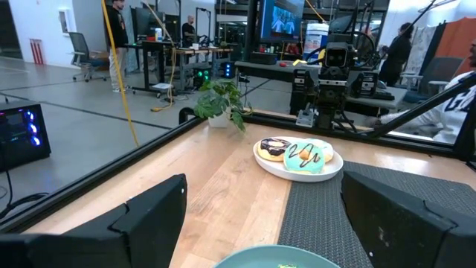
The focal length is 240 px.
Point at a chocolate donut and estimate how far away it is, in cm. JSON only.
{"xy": [273, 146], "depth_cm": 54.0}
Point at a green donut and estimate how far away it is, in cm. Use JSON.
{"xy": [308, 163], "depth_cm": 47.6}
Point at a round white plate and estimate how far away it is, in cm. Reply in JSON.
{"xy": [275, 167], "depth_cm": 47.1}
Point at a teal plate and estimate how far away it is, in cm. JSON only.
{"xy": [263, 256], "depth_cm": 28.7}
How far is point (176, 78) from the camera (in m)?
4.621
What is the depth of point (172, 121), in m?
3.143
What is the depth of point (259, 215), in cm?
37.6
